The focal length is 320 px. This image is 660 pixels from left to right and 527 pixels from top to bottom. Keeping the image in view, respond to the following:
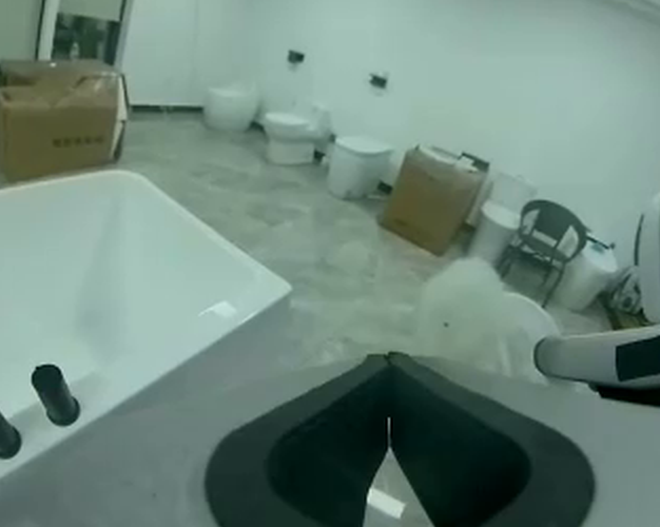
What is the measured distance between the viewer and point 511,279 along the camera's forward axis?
232.1 centimetres

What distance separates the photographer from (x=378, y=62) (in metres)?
2.832

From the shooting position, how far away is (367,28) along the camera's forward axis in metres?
2.747

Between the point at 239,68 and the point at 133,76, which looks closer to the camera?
the point at 133,76

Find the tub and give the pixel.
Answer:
[9, 270]

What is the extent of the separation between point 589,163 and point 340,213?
88.91 inches

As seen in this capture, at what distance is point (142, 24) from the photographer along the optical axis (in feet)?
8.802

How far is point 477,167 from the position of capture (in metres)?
2.606

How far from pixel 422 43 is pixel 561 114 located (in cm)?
150.6

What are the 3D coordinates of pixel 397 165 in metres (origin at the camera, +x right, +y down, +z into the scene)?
(0.687, -1.002, 3.116)

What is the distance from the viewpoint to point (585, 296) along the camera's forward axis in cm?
204.4

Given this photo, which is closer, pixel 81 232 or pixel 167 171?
pixel 81 232

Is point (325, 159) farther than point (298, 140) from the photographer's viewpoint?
Yes

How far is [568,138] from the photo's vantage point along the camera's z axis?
85.91 inches

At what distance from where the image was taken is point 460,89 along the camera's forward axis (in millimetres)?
2525

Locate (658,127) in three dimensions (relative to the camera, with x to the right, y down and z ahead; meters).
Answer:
(2.783, -1.032, 1.698)

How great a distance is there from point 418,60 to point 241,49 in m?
2.496

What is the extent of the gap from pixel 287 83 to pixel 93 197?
3.245 meters
